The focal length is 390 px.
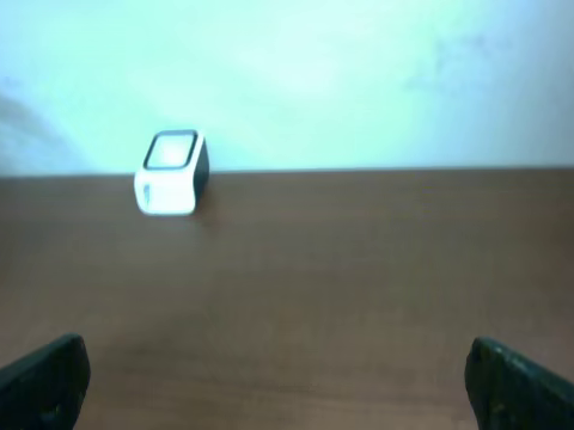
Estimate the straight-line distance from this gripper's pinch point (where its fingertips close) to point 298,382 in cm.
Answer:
25.3

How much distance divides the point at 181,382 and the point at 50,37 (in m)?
0.57

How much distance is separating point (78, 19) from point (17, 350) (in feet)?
1.57

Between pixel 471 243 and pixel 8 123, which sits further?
pixel 8 123

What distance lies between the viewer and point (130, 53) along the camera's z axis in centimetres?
59.1

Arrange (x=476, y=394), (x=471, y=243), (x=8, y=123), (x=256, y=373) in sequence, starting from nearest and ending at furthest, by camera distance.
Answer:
(x=476, y=394), (x=256, y=373), (x=471, y=243), (x=8, y=123)

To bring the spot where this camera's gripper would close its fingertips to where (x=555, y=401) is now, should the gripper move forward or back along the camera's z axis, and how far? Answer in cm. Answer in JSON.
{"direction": "back", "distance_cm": 2.8}

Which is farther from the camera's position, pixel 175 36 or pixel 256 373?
pixel 175 36

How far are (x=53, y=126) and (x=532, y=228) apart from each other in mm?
765

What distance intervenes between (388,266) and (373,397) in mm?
163

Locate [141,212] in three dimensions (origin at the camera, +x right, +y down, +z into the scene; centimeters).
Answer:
(-22.2, -0.5, 58.6)

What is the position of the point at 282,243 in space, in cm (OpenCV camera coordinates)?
(-0.6, 3.5, 49.2)

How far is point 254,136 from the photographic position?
64.3cm

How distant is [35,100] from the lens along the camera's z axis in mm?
653

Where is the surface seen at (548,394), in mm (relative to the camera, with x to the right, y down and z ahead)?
(46, 32, 69)

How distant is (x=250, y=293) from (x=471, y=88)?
43.0 cm

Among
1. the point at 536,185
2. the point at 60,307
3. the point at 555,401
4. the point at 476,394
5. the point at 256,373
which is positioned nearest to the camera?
the point at 555,401

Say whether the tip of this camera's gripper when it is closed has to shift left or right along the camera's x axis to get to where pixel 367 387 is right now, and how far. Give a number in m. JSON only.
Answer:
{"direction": "right", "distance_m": 0.069}

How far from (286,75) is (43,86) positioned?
16.28 inches

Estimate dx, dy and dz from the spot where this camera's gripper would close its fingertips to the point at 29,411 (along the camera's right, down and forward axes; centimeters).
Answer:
(-4.7, 0.4, -2.2)

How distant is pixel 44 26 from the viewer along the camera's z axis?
1.917ft

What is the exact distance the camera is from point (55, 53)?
604 mm

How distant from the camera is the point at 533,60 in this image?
533 mm

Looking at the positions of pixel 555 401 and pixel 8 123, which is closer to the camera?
pixel 555 401

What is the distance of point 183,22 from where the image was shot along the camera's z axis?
55.9 cm

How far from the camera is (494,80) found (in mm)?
553

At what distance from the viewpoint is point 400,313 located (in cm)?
38.1
